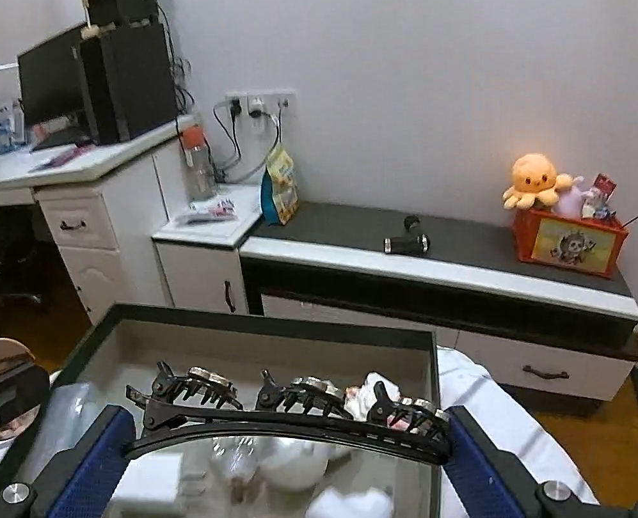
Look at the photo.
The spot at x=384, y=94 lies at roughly 1115mm from the camera.
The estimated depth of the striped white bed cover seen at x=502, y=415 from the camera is 269mm.
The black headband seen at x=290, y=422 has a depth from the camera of 93mm.
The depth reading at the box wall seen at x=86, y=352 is 279mm.
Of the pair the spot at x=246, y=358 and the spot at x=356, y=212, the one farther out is the spot at x=356, y=212.
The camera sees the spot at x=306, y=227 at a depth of 1198mm.
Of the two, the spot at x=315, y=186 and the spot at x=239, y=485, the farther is the spot at x=315, y=186.
